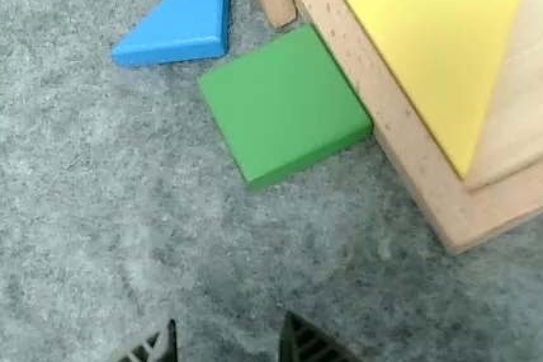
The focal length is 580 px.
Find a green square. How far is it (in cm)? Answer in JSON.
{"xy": [284, 106], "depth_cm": 15.1}
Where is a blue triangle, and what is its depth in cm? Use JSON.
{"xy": [180, 24], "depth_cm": 16.2}
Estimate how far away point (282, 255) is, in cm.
14.5
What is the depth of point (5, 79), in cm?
18.4
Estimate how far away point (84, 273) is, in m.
0.16
